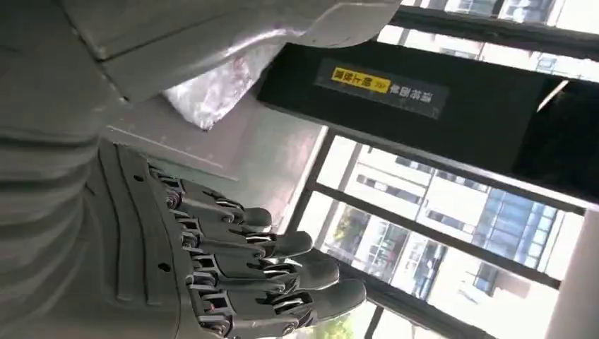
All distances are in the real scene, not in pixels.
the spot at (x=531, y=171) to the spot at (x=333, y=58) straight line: 30.1 cm
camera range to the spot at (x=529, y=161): 35.4 cm
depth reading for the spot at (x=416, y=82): 41.5 cm
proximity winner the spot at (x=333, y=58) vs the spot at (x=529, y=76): the spot at (x=529, y=76)
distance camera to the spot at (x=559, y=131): 34.7 cm
